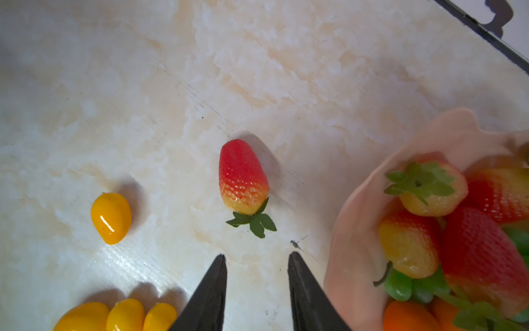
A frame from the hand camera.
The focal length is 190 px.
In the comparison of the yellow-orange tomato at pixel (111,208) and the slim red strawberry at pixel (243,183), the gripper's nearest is the slim red strawberry.
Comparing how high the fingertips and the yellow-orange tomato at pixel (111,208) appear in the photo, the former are lower.
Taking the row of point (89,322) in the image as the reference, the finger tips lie above it.
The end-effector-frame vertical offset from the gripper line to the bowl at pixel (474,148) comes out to 3.1 cm up.
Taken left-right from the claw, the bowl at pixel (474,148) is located 16.6 cm to the right.
